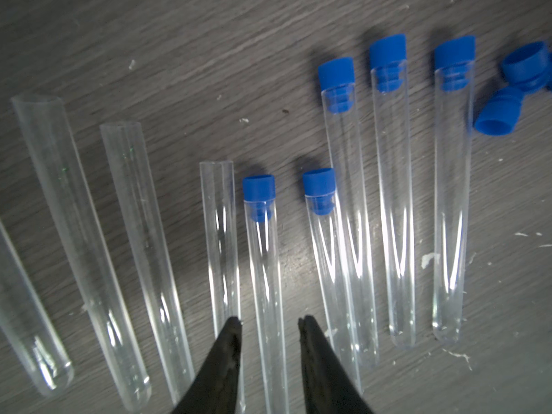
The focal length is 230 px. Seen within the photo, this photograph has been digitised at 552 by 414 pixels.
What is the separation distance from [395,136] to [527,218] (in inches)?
4.22

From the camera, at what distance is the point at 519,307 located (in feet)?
0.56

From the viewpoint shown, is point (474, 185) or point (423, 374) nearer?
point (474, 185)

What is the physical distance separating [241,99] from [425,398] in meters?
0.22

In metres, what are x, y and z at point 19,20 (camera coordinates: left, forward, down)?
(0.105, 0.086, -0.071)

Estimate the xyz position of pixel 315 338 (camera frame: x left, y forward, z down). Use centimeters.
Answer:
(-1.3, 8.0, 4.2)

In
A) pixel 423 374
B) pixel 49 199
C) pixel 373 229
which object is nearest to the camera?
pixel 49 199

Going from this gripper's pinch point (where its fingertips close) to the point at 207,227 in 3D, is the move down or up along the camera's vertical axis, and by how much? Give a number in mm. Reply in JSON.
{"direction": "up", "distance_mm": 38}

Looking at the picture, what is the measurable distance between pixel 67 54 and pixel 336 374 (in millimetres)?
149

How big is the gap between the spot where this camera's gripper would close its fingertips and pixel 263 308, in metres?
0.04

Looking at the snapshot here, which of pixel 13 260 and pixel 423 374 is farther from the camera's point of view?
pixel 423 374

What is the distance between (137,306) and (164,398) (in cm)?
5.9

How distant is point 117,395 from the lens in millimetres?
129

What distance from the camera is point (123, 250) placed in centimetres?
11.3

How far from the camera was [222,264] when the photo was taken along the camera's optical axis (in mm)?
124

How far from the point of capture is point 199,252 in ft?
0.39

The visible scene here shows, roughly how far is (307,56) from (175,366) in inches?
6.73

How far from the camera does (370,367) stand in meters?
0.16

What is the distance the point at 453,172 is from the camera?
0.14m

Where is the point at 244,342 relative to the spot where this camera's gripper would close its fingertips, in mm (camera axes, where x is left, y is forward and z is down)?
(13, 40, 26)

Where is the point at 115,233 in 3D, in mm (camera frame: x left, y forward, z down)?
(80, 110, 12)

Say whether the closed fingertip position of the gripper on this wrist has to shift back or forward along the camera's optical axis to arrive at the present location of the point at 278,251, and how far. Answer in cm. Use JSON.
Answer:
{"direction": "forward", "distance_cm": 3.2}

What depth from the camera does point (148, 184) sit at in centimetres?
10.8

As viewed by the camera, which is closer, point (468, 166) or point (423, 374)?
point (468, 166)

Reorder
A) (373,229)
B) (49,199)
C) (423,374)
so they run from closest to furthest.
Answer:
(49,199), (373,229), (423,374)

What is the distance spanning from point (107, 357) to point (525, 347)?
0.28 meters

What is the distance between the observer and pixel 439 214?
0.464 feet
